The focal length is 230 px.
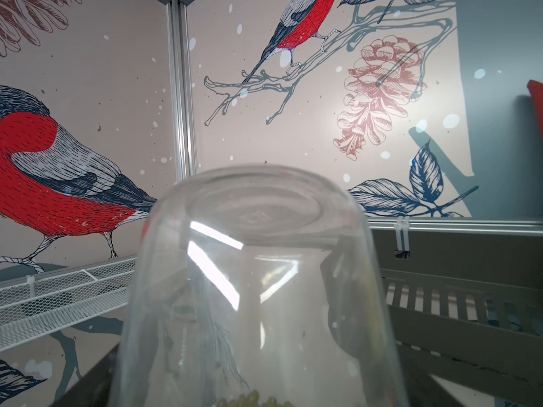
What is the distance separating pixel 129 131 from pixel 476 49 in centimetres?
60.0

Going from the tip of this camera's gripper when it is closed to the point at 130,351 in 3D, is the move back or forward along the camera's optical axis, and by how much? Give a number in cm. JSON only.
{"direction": "back", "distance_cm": 2.1}

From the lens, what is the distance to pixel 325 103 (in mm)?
404

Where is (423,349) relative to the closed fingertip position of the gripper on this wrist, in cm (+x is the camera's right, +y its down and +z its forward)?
(13.2, 6.5, 10.7)

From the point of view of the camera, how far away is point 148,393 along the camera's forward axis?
0.078 metres

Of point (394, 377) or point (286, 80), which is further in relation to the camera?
point (286, 80)

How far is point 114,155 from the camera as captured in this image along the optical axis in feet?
1.513

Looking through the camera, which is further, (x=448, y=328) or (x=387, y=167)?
(x=387, y=167)

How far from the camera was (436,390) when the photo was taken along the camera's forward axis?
0.064m

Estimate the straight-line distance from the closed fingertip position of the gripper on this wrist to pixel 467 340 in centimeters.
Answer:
17.1

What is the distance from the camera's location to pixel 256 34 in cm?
47.2

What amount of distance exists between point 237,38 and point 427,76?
1.249 feet

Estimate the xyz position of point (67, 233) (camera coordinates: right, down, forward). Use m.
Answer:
(-0.378, 0.052, 0.395)

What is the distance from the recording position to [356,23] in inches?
14.59

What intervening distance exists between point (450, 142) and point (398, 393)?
1.111ft

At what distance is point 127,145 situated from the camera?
1.585 feet

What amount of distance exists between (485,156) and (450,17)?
6.86 inches

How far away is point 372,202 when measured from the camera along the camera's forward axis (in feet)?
1.218

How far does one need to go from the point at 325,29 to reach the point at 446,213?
13.12 inches

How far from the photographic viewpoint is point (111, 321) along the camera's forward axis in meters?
0.447

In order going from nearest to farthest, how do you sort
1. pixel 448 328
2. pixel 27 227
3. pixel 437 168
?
pixel 448 328 → pixel 437 168 → pixel 27 227

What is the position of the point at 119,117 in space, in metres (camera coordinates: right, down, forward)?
(-0.331, -0.173, 0.470)

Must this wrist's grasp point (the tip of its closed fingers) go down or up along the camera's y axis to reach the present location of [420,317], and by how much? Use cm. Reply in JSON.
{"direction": "down", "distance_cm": 3.3}

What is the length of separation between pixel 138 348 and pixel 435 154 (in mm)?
382

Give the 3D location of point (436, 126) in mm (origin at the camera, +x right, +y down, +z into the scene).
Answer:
(221, -97, 324)

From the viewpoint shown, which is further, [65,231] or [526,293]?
[65,231]

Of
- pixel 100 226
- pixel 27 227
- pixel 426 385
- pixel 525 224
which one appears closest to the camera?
pixel 426 385
